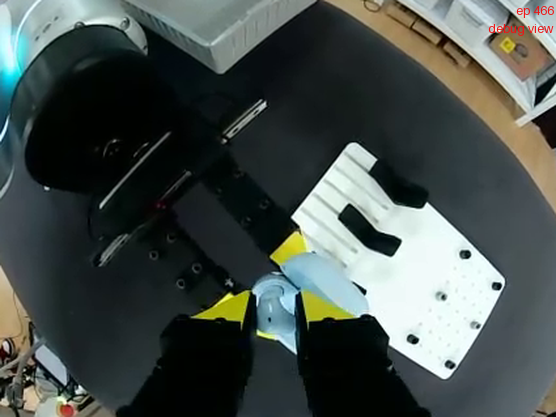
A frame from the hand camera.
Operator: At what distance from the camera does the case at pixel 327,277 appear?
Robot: 10.8 cm
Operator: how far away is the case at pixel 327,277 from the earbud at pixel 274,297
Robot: 2.7 cm
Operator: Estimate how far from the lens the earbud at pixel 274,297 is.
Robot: 11.9 cm
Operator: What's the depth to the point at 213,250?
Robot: 28.5 cm
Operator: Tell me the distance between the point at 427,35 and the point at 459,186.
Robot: 145.1 cm
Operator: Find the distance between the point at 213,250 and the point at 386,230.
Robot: 18.7 cm
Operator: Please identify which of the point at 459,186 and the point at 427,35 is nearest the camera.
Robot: the point at 459,186
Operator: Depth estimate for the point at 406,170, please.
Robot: 30.3 cm
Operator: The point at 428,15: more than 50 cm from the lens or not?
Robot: yes
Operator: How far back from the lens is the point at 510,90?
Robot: 102.9 cm
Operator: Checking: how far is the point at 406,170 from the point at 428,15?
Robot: 143.8 cm
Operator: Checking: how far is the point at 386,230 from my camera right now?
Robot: 28.6 cm
